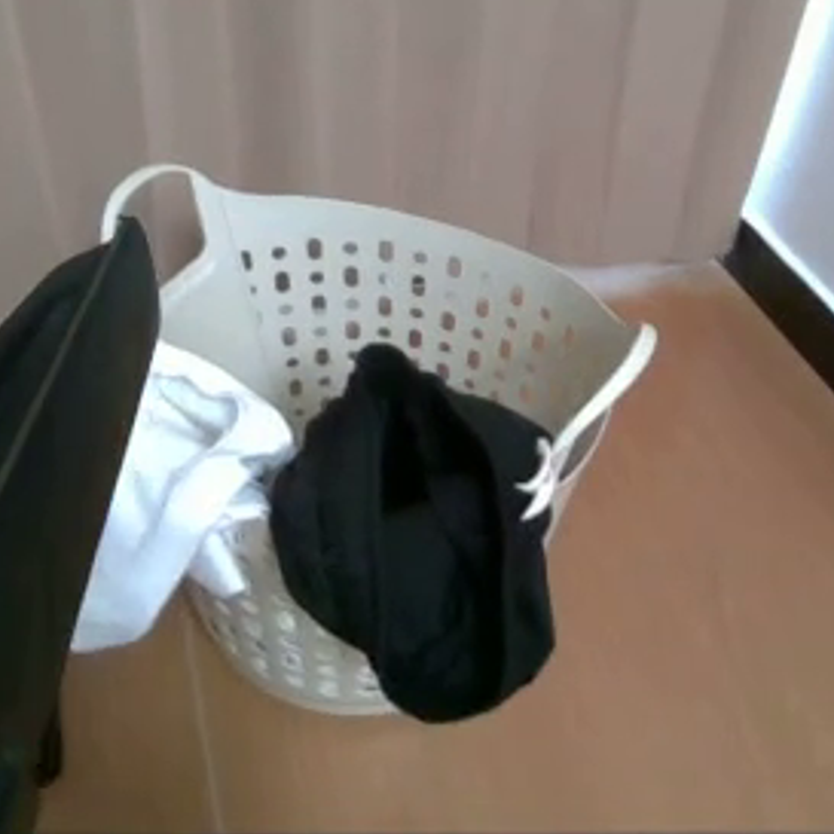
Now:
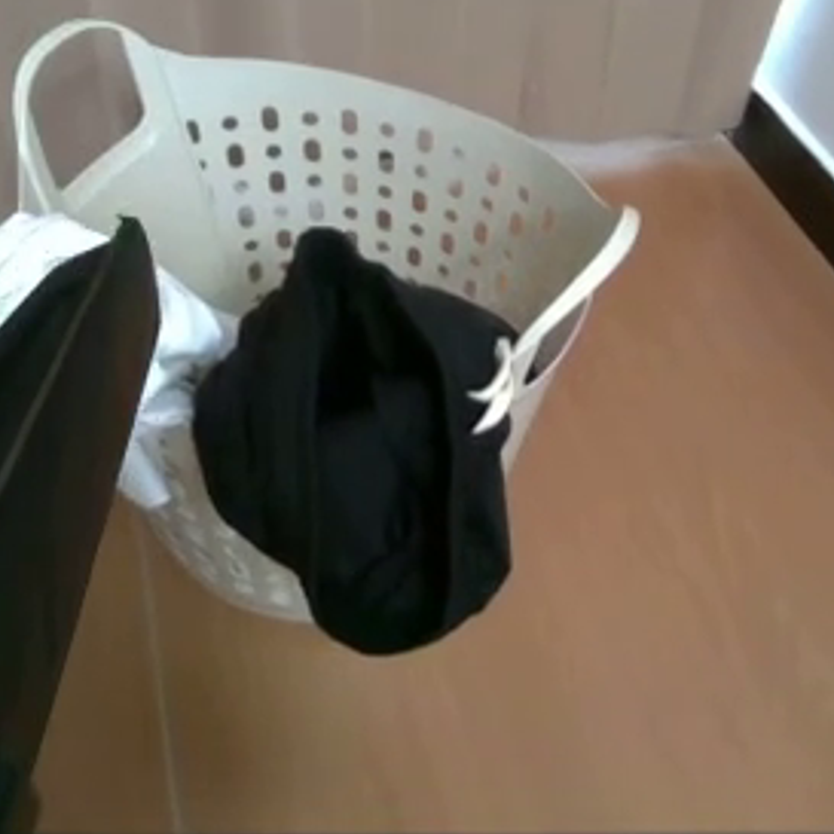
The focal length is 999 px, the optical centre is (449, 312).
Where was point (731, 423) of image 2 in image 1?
[738, 525]
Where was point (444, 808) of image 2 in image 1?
out of view
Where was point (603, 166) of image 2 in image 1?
[608, 289]
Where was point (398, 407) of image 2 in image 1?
[451, 500]
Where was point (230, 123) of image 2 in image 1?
[279, 253]
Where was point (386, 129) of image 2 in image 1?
[419, 257]
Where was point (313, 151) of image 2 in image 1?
[351, 277]
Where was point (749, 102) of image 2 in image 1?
[739, 229]
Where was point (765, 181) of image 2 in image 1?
[757, 303]
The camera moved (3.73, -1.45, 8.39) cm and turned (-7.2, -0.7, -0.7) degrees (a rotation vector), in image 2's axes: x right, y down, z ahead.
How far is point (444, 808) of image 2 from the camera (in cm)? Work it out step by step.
Same point in image 1: out of view, so can't triangulate
Depth ≈ 75.0 cm
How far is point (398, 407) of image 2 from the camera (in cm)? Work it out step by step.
Same point in image 1: (451, 500)
Lens distortion: small
With the camera's turn undone = (451, 500) rotated by (7.2, 0.7, 0.7) degrees = (462, 372)
Disparity in x = 462 − 398 = 64 px
Pixels from centre = 462 − 449 = 13 px
Depth = (focal length × move right − pixels from centre × move ahead) / disparity = (999 × 3.73 − 13 × 8.39) / 64 = (3726.27 − 109.07) / 64 = 3617.2 / 64 = 56.5 cm
